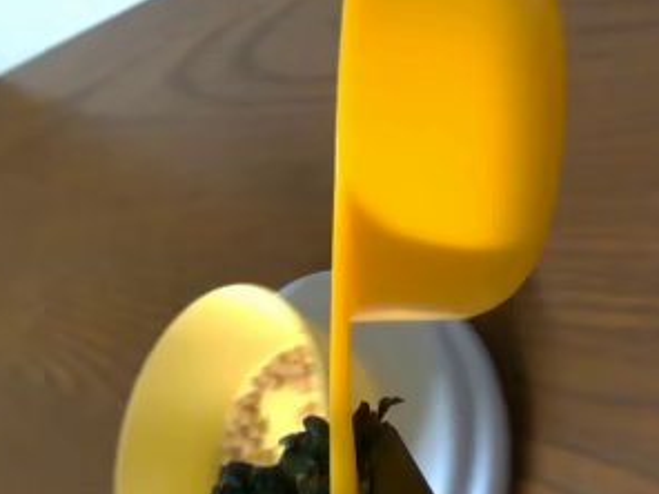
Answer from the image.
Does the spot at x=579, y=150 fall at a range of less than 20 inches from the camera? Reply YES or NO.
YES
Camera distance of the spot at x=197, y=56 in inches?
Somewhere near 21.8 inches.
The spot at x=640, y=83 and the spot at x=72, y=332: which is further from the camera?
The spot at x=72, y=332.
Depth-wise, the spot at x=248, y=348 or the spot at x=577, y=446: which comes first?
The spot at x=577, y=446 is nearer the lens.
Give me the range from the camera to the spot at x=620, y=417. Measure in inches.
The camera is 9.5 inches from the spot at x=620, y=417.
